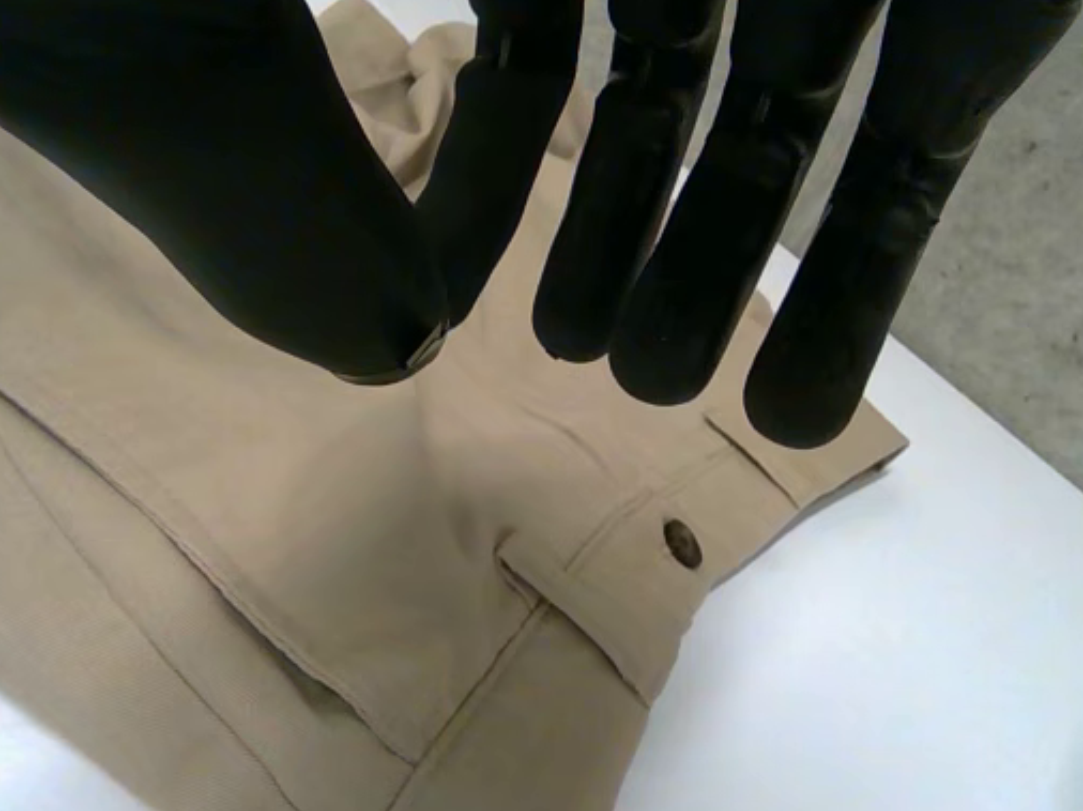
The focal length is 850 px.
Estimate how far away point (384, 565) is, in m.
0.241
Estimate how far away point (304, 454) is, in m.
0.258
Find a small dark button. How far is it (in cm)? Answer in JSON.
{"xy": [679, 542], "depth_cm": 31.2}
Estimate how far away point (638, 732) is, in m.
0.244
